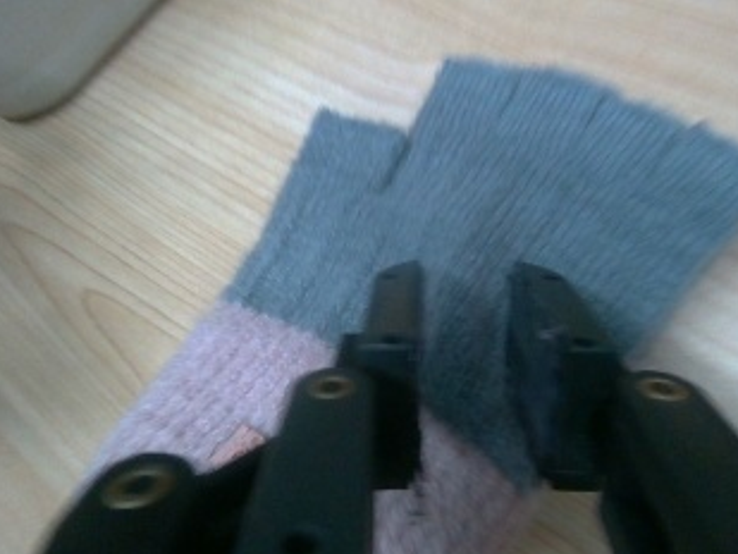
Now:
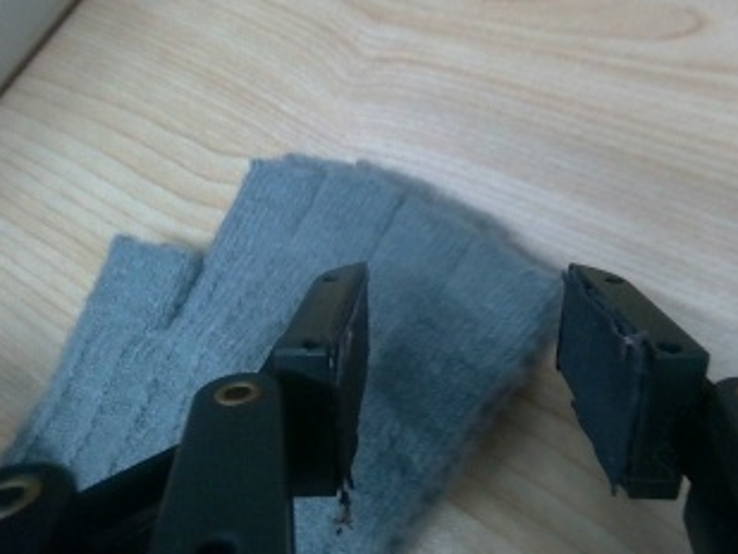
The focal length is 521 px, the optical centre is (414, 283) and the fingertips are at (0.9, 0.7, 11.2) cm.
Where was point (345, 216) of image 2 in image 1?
[550, 106]
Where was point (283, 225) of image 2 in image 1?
[487, 112]
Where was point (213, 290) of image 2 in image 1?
[427, 161]
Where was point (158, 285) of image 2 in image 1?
[373, 153]
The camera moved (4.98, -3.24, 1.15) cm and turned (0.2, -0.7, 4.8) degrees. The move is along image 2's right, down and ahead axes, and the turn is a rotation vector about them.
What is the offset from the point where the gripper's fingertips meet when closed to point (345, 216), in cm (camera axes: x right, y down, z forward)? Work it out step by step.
In image 1: (550, 106)
Lens distortion: small
With the camera's turn undone = (550, 106) rotated by (-0.2, 0.7, -4.8) degrees = (541, 96)
Parallax in x = 541 - 345 = 196 px
Pixels from centre = 541 - 414 = 127 px
Depth = (focal length × move right - pixels from centre × move ahead) / parallax = (521 × 4.98 - 127 × 1.15) / 196 = (2594.58 - 146.05) / 196 = 2448.53 / 196 = 12.5 cm
Right of the camera = (x - centre x) × depth / focal length = (345 - 414) × 12.5 / 521 = -1.7 cm
Down from the camera = (y - centre y) × depth / focal length = (216 - 283) × 12.5 / 521 = -1.6 cm
Offset = (right, down, depth) - fingertips = (-1.7, -1.6, 12.5) - (0.9, 0.7, 11.2) = (-2.6, -2.3, 1.3) cm
Between the fingers? no
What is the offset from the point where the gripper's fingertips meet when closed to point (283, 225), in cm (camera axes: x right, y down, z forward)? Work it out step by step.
In image 1: (487, 112)
Lens distortion: small
With the camera's turn undone = (487, 112) rotated by (-0.2, 0.7, -4.8) degrees = (479, 108)
Parallax in x = 479 - 283 = 196 px
Pixels from centre = 479 - 414 = 65 px
Depth = (focal length × move right - pixels from centre × move ahead) / parallax = (521 × 4.98 - 65 × 1.15) / 196 = (2594.58 - 74.75) / 196 = 2519.83 / 196 = 12.9 cm
Right of the camera = (x - centre x) × depth / focal length = (283 - 414) × 12.9 / 521 = -3.2 cm
Down from the camera = (y - centre y) × depth / focal length = (225 - 283) × 12.9 / 521 = -1.4 cm
Offset = (right, down, depth) - fingertips = (-3.2, -1.4, 12.9) - (0.9, 0.7, 11.2) = (-4.1, -2.1, 1.7) cm
Between the fingers? no
